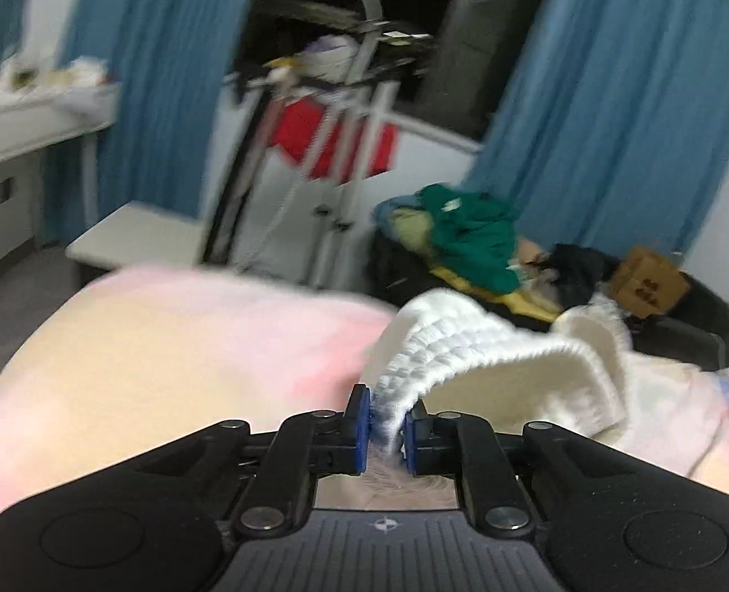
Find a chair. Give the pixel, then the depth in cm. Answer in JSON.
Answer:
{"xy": [142, 237], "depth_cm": 104.8}

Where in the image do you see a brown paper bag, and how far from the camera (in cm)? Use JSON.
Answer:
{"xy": [648, 285], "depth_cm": 157.9}

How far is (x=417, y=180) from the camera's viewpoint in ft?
5.453

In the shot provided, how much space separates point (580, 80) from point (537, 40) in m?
0.253

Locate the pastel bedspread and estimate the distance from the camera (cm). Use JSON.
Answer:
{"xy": [170, 355], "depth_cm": 33.7}

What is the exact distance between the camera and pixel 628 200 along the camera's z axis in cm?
164.2

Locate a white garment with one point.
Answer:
(494, 355)

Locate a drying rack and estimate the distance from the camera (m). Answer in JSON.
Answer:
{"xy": [349, 131], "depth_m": 1.159}

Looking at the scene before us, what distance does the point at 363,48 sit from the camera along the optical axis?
0.962 metres

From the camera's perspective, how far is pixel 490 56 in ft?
5.047

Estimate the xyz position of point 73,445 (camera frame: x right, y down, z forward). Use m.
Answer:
(-0.198, 0.100, 0.219)

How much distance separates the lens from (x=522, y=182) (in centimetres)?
161.9

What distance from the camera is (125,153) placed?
1.448 metres

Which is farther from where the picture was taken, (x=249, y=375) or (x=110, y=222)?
(x=110, y=222)

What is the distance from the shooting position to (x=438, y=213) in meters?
1.334

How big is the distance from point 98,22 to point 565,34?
1913 mm

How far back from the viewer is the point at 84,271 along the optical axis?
0.933 metres

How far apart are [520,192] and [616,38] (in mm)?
853

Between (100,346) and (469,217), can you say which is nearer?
(100,346)

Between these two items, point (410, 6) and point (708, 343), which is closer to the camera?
point (708, 343)

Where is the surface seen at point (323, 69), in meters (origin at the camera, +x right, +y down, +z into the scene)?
(-0.219, -1.147, 1.898)

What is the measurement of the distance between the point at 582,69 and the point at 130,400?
182.4 cm
